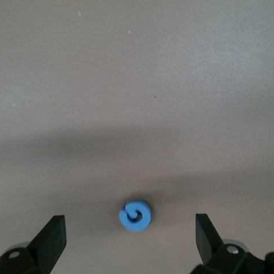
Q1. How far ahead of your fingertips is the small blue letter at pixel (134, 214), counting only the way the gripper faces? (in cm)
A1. 6.0

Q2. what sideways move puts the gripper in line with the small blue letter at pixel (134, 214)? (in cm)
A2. 0.1 to the right

